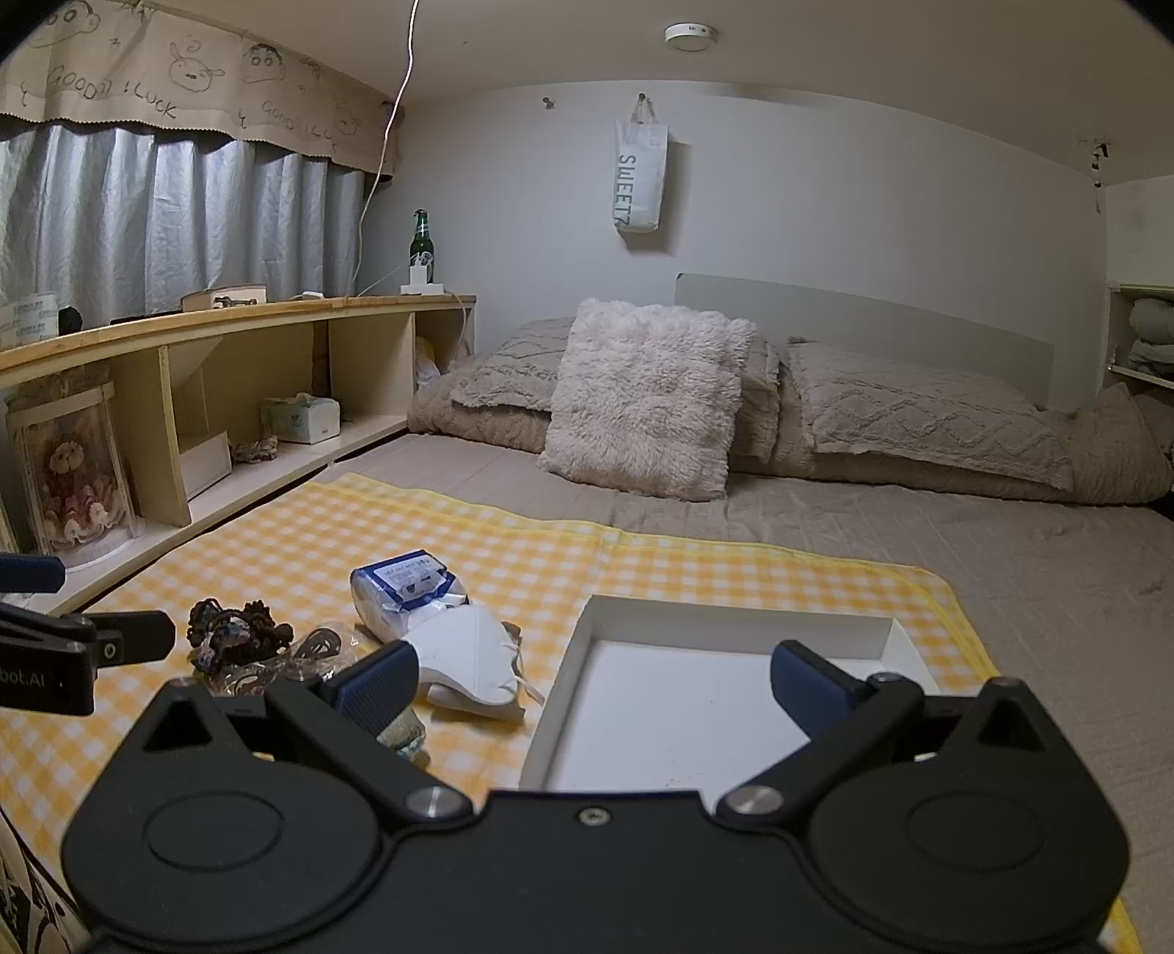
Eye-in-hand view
Direction in the image for moving the green bottle to the shallow white box near (662, 697)? Answer up or down.
Answer:
down
Looking at this image, is the shallow white box near (662, 697) placed to the right or the left of the yellow checked cloth near (291, 555)?
Answer:
right
Relative to the green bottle, tell me if the fluffy cushion near (646, 398) is right or left in the image.
Answer:
right
Robot gripper fingers open to 730 mm: is the fluffy cushion near (646, 398) too wide to fit between them?
Answer:
no
In the image, is the yellow checked cloth near (291, 555) down or up with respect to the green bottle?
Answer:
down
To be at the shallow white box near (662, 697), must the fluffy cushion near (646, 398) go farther from the camera or closer to it?
Answer:
closer
